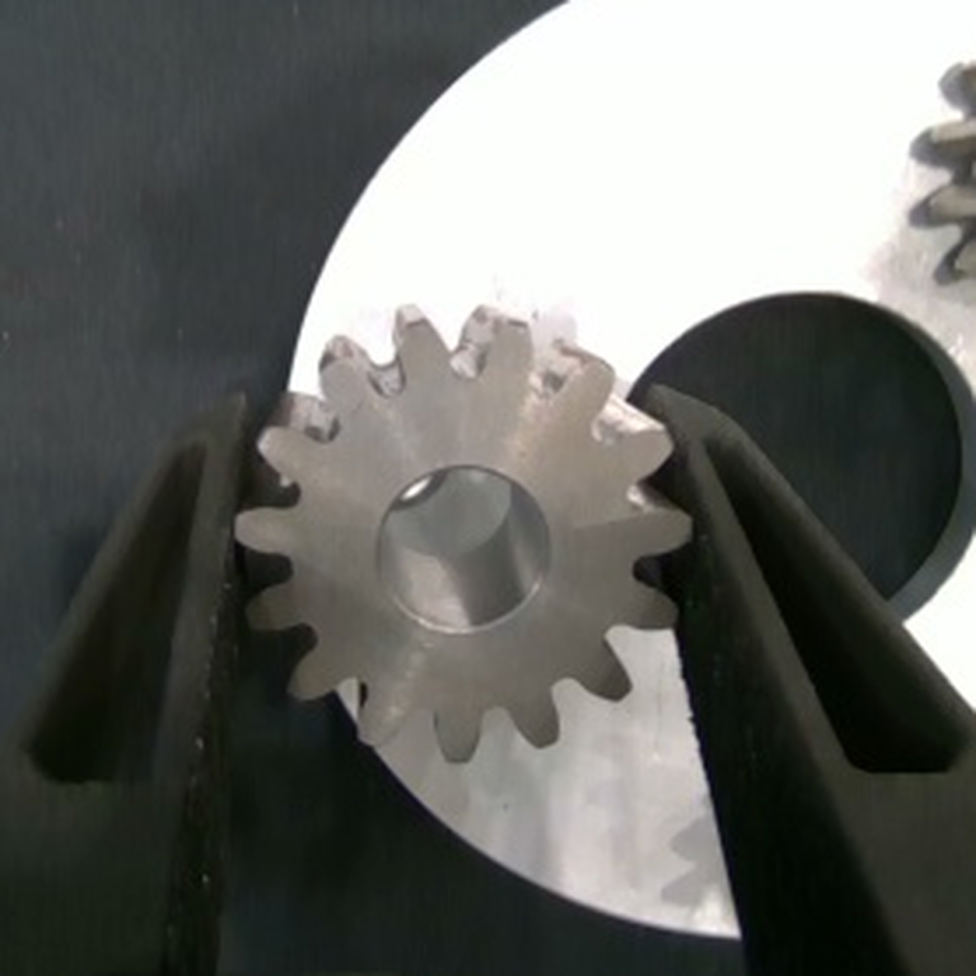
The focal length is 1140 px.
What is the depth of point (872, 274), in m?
0.140
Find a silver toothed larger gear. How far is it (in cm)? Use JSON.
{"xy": [505, 407], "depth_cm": 10.0}
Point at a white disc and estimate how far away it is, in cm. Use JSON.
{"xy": [659, 173], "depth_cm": 13.8}
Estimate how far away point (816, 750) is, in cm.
7.8
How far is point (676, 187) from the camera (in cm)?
13.8
